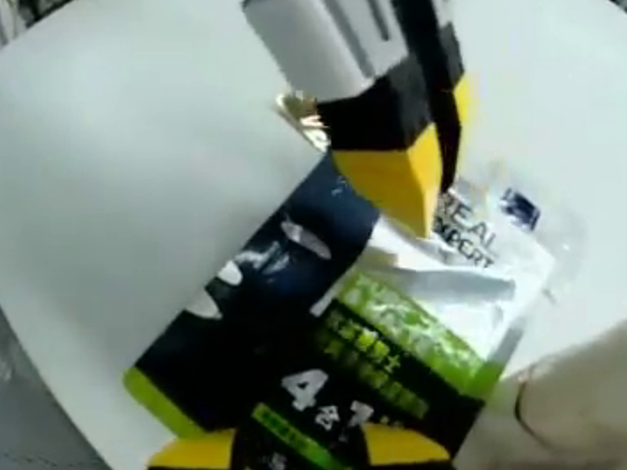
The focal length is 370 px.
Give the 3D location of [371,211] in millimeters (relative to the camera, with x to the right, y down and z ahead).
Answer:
(25, -10, 163)

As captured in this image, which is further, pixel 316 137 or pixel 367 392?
pixel 316 137

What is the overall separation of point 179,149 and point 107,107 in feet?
0.242

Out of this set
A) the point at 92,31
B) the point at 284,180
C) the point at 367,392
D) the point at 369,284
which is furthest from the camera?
the point at 92,31

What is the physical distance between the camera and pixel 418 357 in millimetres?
130

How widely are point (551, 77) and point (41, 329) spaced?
395mm

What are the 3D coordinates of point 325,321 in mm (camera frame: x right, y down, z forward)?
(4, 32, 136)

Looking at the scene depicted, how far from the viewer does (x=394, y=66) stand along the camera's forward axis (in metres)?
0.085

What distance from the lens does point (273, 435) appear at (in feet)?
0.376

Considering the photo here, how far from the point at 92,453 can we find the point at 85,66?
263mm

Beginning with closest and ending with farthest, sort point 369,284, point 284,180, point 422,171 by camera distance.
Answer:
point 422,171 → point 369,284 → point 284,180

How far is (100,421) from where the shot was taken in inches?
4.43

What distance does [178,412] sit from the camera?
4.58 inches

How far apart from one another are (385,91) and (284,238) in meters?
0.083

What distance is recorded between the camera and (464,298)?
14.4 centimetres

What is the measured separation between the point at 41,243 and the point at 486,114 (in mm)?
266

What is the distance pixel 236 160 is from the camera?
178 millimetres

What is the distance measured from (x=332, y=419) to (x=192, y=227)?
0.099 meters

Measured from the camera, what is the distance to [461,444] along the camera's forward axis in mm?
114

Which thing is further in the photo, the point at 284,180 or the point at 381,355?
the point at 284,180

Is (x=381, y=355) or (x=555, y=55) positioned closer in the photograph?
(x=381, y=355)

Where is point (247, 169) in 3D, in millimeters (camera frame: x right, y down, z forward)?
(-32, -32, 175)

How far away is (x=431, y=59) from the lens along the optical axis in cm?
11.7
